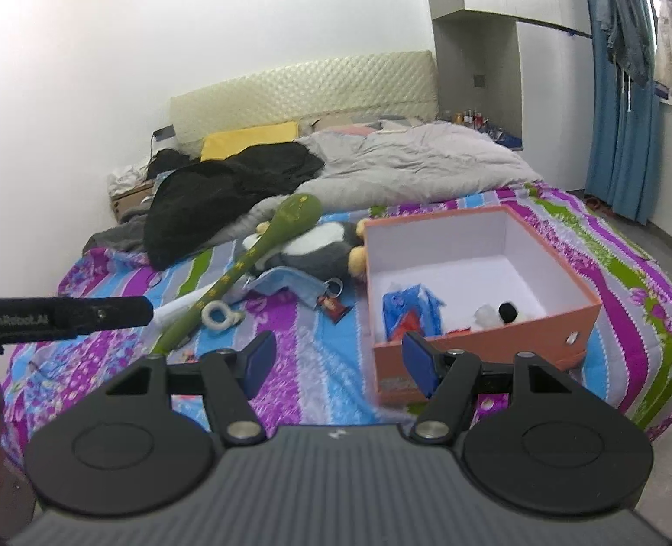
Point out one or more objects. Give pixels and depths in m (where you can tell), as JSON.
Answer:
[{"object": "grey penguin plush", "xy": [321, 250], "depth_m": 0.607}, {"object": "open orange box", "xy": [486, 344], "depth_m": 0.337}, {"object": "small black-and-white plush", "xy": [499, 315]}, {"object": "long green plush club", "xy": [247, 261], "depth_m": 0.624}, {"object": "white ring toy", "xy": [219, 315]}]

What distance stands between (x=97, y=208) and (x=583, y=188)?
3467mm

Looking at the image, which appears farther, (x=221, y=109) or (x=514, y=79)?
(x=221, y=109)

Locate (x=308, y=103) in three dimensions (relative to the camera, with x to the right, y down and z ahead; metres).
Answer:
(-0.179, -1.101, 1.886)

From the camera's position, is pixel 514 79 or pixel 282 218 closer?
pixel 282 218

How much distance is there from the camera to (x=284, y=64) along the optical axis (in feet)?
5.90

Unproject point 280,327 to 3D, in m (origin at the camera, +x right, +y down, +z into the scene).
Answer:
(-0.101, 0.099, 0.578)

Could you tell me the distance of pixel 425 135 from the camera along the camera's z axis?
130.0 cm

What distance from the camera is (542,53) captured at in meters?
1.35

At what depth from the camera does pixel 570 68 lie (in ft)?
4.54

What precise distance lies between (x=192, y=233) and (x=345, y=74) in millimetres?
1594

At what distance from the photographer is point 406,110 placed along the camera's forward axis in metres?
1.92

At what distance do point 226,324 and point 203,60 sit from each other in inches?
80.49

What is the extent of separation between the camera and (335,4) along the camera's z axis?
1.59 metres

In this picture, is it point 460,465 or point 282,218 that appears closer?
point 460,465

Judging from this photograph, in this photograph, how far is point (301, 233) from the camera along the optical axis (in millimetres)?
650

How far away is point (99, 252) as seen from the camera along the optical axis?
85.7cm

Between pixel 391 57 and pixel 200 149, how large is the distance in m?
1.42
